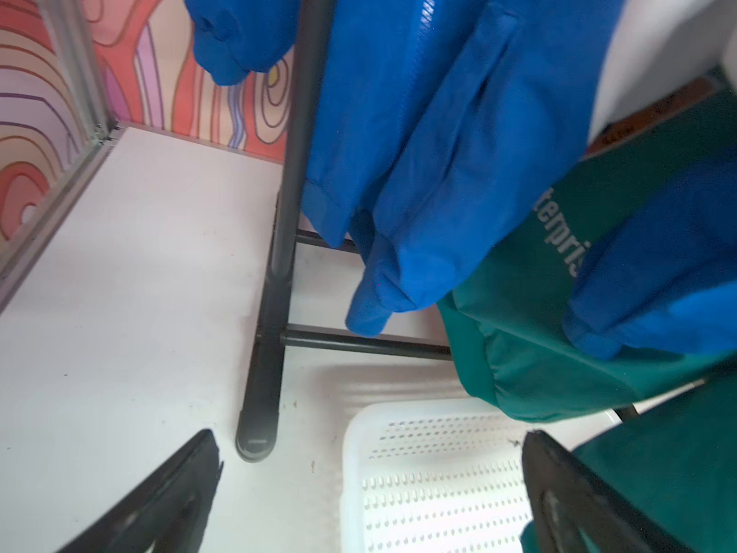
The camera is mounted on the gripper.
Query: please estimate depth for the spot at (231, 450)
[centimeters]
Result: 31.5 cm
Query: the depth at the spot at (346, 67) (centimeters)?
Result: 20.9 cm
Query: How far apart, point to point, are the spot at (611, 50) and the spot at (332, 76) (centimeters)?
Result: 17.0 cm
Query: Tell me which of the spot at (168, 185) and the spot at (611, 50) is more distant from the lens.
Result: the spot at (168, 185)
Query: What's the distance to the spot at (46, 130) from the camera position (centimeters)?
Result: 41.2 cm
Query: The spot at (332, 76) or the spot at (85, 171), farther from camera?
Result: the spot at (85, 171)
